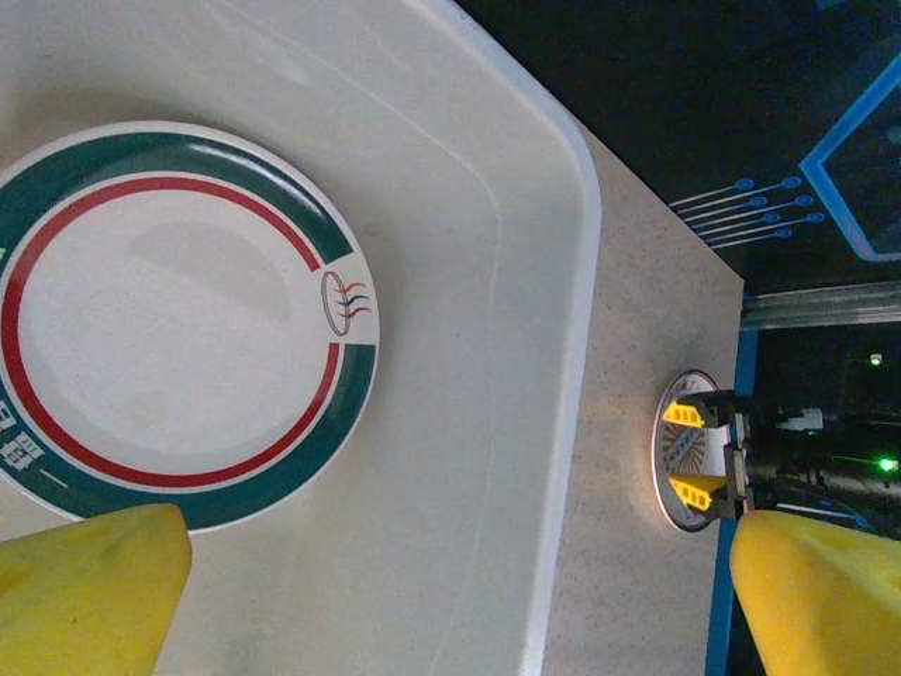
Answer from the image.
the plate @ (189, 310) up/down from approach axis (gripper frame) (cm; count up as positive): -3.4
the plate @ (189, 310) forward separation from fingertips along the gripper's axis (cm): 16.7
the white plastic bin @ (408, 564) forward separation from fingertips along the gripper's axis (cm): 11.1
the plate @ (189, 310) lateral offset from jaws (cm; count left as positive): +12.9
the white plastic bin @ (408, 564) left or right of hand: left
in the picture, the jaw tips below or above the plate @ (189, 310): below
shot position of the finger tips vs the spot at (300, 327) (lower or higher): lower
